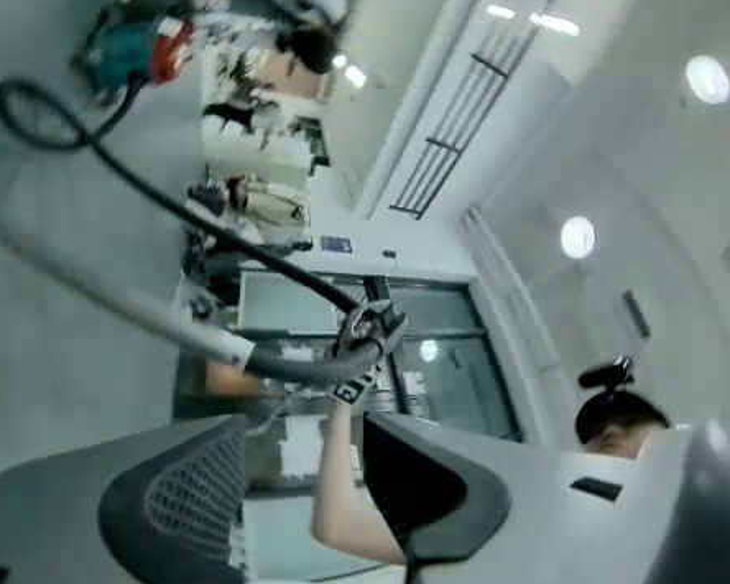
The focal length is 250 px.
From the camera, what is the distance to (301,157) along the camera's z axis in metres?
3.738

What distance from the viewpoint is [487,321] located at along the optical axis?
4244mm

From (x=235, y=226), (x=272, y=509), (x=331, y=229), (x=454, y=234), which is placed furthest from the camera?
(x=454, y=234)

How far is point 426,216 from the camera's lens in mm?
4761

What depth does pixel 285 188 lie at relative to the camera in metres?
3.398

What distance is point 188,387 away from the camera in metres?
2.122

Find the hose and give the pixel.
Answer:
(140, 181)

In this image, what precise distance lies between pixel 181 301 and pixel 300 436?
6.357 ft

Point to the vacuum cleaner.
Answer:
[140, 45]

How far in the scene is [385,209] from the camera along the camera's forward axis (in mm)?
4138

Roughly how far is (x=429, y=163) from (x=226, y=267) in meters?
3.374

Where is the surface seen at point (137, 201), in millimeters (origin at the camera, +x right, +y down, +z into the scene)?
(-1540, -658, 1223)

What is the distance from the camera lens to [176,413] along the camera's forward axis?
1.934 meters

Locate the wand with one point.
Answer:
(97, 290)

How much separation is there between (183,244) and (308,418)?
245.3 cm

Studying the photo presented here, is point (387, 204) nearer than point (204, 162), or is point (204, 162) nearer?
point (204, 162)

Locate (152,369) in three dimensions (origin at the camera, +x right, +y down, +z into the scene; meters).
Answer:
(-1.764, 0.674, 1.568)

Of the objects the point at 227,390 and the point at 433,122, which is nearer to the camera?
the point at 227,390

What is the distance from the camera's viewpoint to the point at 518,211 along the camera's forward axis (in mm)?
4552

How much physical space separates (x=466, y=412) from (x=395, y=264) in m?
2.361
